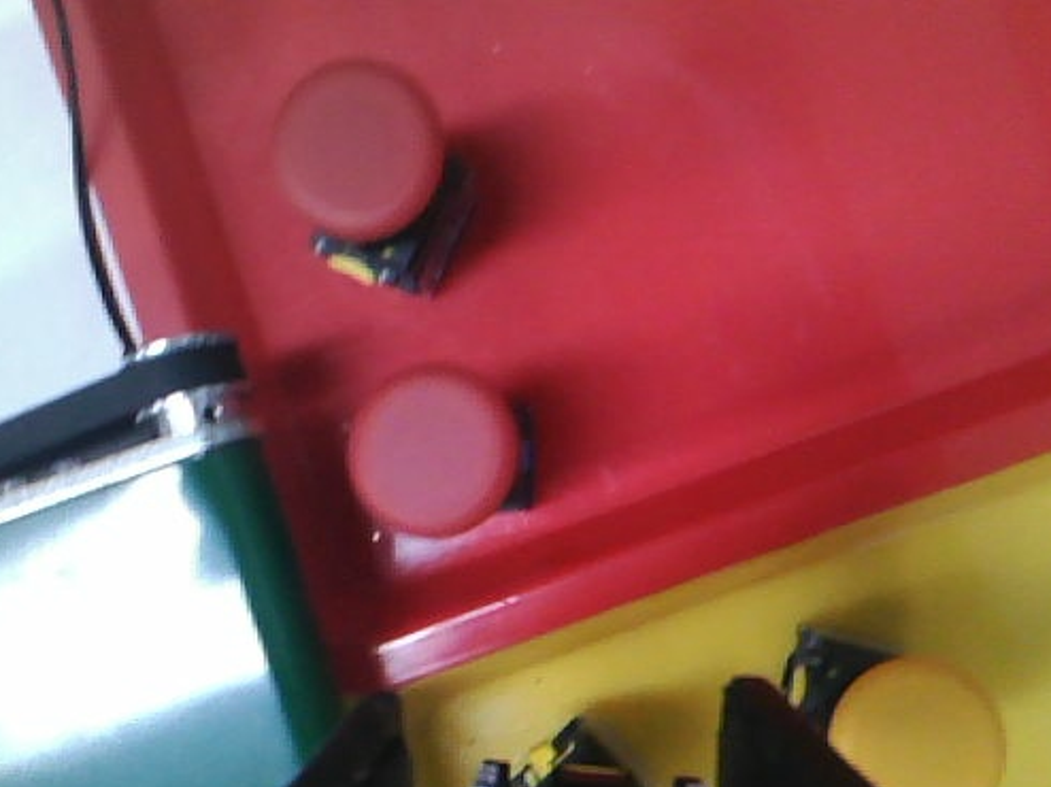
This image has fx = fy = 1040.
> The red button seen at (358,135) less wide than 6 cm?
Yep
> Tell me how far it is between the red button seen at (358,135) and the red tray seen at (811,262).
14.3 cm
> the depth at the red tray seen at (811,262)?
31.2 cm
